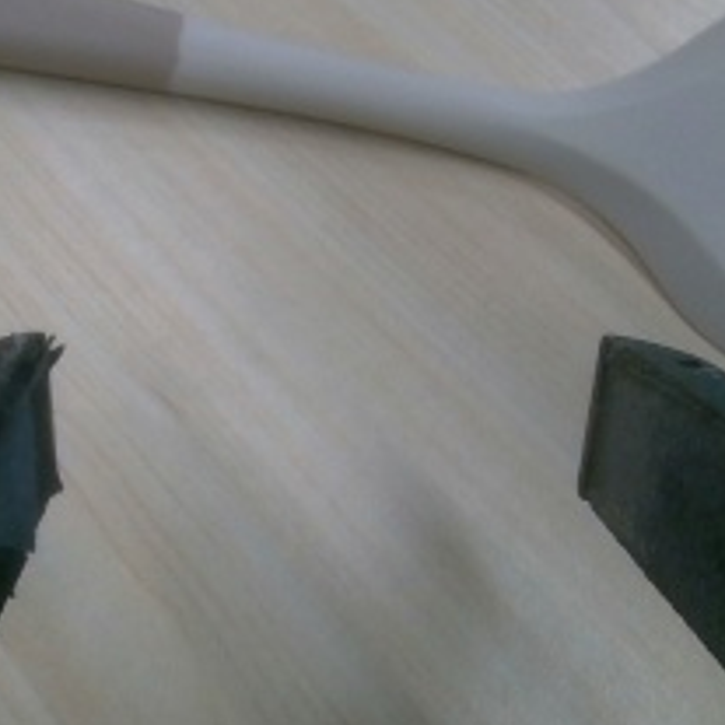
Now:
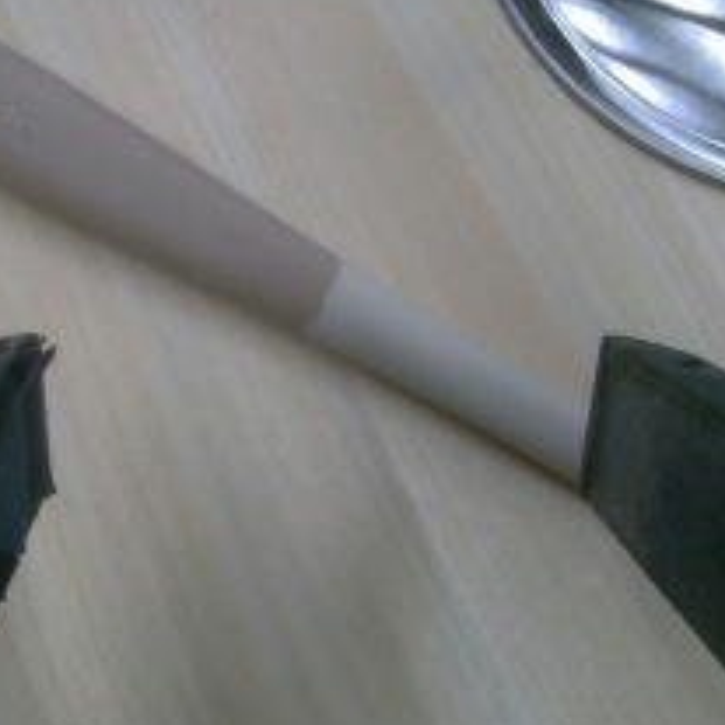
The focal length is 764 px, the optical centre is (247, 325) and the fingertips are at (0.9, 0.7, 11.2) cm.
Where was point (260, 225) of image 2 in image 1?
[102, 1]
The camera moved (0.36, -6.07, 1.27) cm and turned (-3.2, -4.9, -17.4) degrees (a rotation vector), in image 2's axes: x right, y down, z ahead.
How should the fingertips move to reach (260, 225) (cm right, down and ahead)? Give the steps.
Same point in image 1: (102, 1)
Lens distortion: small
Without the rotation = (102, 1) rotated by (3.2, 4.9, 17.4) degrees = (276, -67)
Parallax in y = -67 - 225 = -292 px
Pixels from centre = -67 - 325 = -392 px
Depth = (focal length * move down - pixels from centre * move ahead) / parallax = (764 * (-6.07) - (-392) * 1.27) / (-292) = (-4637.48 - (-497.84)) / (-292) = -4139.64 / (-292) = 14.2 cm
Right of the camera = (x - centre x) * depth / focal length = (260 - 247) * 14.2 / 764 = 0.2 cm
Down from the camera = (y - centre y) * depth / focal length = (225 - 325) * 14.2 / 764 = -1.9 cm
Offset = (right, down, depth) - fingertips = (0.2, -1.9, 14.2) - (0.9, 0.7, 11.2) = (-0.7, -2.6, 3.0) cm
Between the fingers? no
